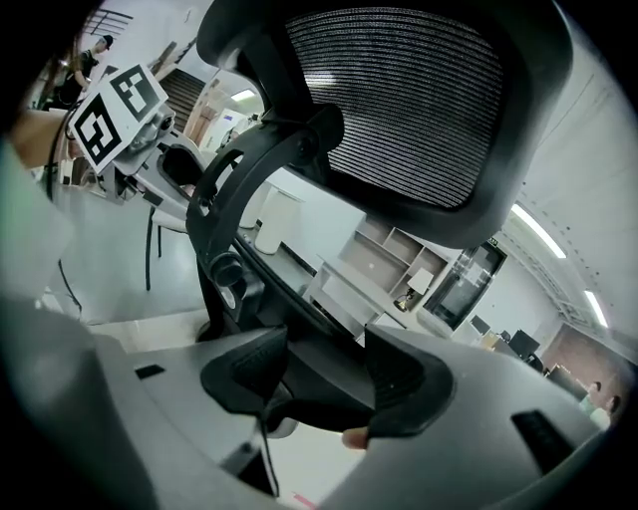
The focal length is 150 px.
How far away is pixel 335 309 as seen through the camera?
146.2cm

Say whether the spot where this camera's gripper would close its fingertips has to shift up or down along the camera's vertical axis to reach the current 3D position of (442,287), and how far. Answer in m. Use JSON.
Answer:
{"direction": "down", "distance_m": 0.801}

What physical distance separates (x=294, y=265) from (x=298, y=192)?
3.138 feet

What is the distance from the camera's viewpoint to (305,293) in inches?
56.93

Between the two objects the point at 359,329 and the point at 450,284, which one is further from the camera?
the point at 450,284

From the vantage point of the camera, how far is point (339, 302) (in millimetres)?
1508

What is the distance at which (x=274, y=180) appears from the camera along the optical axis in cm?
213.5

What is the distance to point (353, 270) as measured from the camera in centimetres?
142.4

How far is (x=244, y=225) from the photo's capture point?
1.983 metres

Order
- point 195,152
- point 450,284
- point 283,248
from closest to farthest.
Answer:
point 195,152 < point 283,248 < point 450,284

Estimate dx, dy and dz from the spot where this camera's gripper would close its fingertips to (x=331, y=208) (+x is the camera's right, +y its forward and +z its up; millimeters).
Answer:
(113, 1546, 569)

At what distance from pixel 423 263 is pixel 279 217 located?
1.500m

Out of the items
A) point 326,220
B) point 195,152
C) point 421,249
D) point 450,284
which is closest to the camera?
point 195,152

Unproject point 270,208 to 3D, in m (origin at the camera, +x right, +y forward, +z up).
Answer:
(-0.573, 1.596, 0.512)

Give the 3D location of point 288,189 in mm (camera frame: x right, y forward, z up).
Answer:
(-467, 1986, 906)

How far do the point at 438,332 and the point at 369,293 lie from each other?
3.459 m

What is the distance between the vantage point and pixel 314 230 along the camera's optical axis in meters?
1.756

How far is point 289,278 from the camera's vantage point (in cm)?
158.7

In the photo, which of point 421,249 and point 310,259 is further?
point 310,259

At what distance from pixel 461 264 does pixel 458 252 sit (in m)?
3.043

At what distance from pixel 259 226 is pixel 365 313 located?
6.254 feet

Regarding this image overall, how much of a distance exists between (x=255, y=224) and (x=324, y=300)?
1591mm

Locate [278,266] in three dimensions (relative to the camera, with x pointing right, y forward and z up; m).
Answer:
(-0.488, 1.655, -0.136)

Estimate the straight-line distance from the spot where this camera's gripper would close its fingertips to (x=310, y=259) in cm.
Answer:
169.9

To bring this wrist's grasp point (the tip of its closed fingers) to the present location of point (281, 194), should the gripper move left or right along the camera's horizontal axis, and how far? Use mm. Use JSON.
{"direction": "left", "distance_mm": 425}

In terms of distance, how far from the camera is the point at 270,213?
159.9cm

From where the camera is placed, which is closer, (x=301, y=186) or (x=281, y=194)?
(x=281, y=194)
